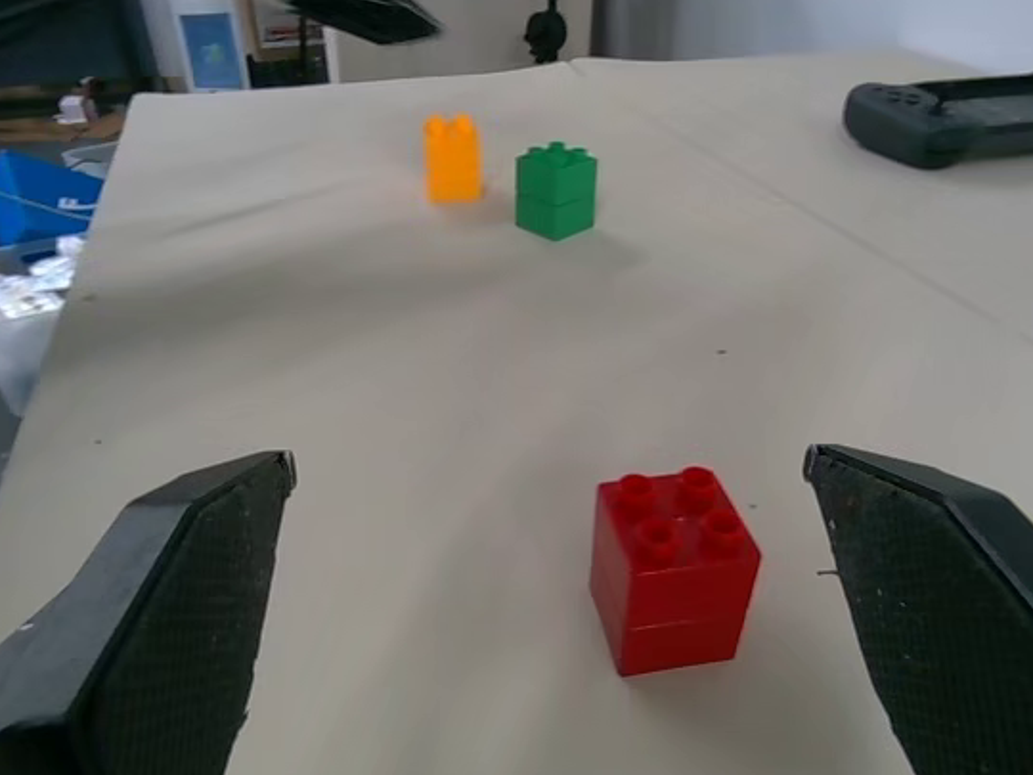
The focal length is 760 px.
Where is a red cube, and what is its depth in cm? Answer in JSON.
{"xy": [676, 555], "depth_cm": 16.6}
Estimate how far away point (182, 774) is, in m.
0.067
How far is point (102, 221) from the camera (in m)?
0.419
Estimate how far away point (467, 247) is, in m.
0.390
